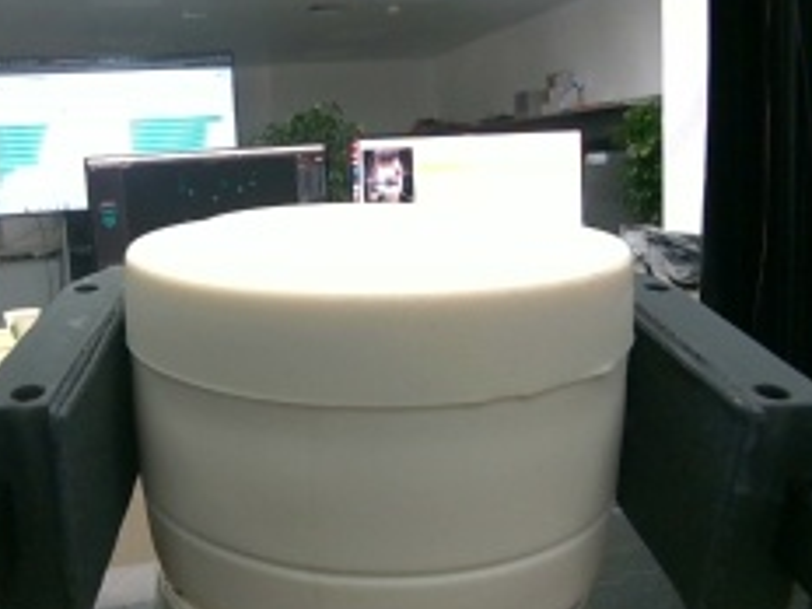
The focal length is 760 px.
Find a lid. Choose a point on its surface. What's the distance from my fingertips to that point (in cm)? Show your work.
Where the fingertips would meet: pixel (367, 314), depth ≈ 11.4 cm
Lid: pixel (379, 386), depth ≈ 6.7 cm
Forward = object depth - fingertip depth = 6.7 - 11.4 = -4.7 cm
Right of the fingertips ≈ -0.3 cm
Down from the fingertips ≈ 0.3 cm
Straight-line distance = √(forward² + right² + down²) = √((-4.7)² + (-0.3)² + 0.3²) = 4.7 cm
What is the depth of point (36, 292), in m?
4.056
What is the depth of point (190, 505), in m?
0.078
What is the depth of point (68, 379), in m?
0.075
